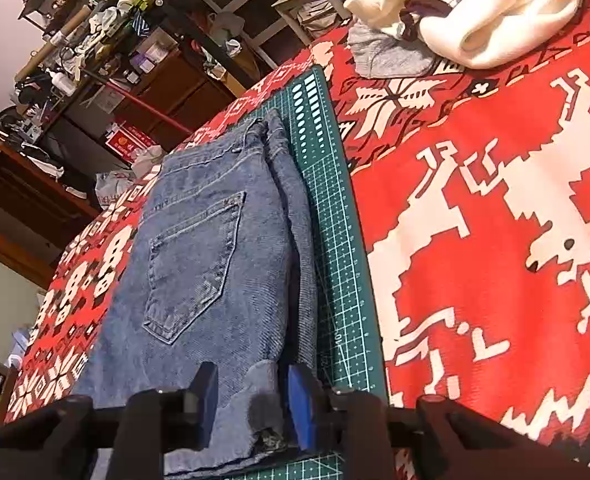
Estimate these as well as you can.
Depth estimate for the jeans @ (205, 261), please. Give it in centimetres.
roughly 32.3 cm
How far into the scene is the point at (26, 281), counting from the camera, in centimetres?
roughly 169.8 cm
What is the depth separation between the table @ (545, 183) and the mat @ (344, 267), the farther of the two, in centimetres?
roughly 6.3 cm
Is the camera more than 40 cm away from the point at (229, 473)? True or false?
false
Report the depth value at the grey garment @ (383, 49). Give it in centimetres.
roughly 35.6 cm
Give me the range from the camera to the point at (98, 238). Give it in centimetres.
roughly 65.6 cm
